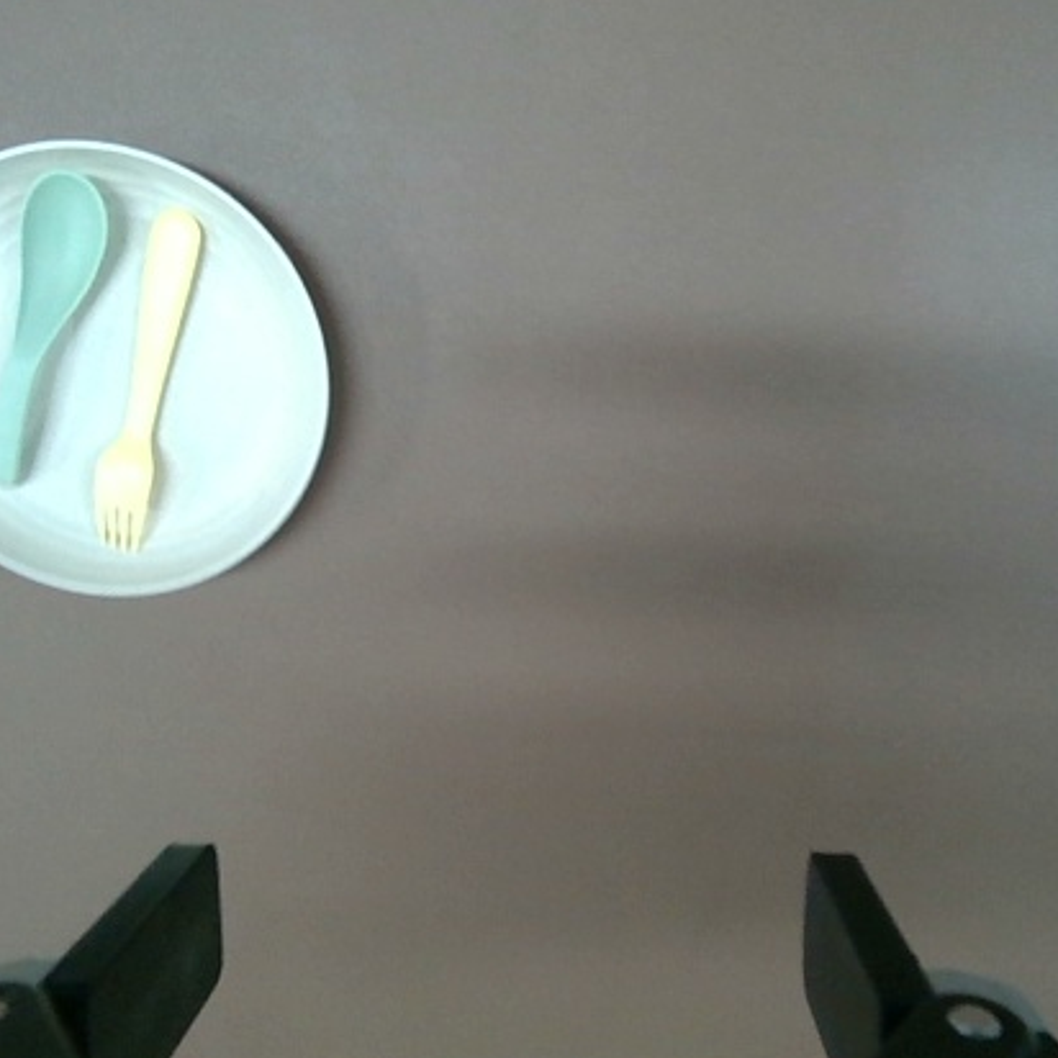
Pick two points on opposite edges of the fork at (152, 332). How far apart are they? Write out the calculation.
Actual size ≈ 16.0 cm
Opposite edges: (111, 546), (176, 208)
Size in the image = sqrt((176 - 111)^2 + (546 - 208)^2) = 344 px
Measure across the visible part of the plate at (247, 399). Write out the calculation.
Actual size ≈ 20.1 cm
Opposite edges: (97, 145), (97, 594)
Size in the image = 594 - 145 = 449 px
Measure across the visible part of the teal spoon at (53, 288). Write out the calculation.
Actual size ≈ 14.3 cm
Opposite edges: (19, 478), (74, 175)
Size in the image = sqrt((74 - 19)^2 + (478 - 175)^2) = 308 px
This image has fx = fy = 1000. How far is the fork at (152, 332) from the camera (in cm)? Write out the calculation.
Depth = focal length * actual size / size in the image = 1000 * 16.0 / 344 = 46.5 cm
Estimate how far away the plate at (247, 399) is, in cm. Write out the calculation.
Depth = focal length * actual size / size in the image = 1000 * 20.1 / 449 = 44.8 cm
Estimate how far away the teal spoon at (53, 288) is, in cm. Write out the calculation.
Depth = focal length * actual size / size in the image = 1000 * 14.3 / 308 = 46.4 cm
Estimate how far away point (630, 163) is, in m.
0.453
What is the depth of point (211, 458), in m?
0.471
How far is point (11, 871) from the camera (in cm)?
51.7
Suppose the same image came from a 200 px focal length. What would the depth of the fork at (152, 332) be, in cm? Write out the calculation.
Depth = focal length * actual size / size in the image = 200 * 16.0 / 344 = 9.3 cm
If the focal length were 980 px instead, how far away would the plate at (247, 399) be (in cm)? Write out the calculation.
Depth = focal length * actual size / size in the image = 980 * 20.1 / 449 = 43.9 cm
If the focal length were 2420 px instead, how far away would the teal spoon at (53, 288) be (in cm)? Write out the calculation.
Depth = focal length * actual size / size in the image = 2420 * 14.3 / 308 = 112.4 cm
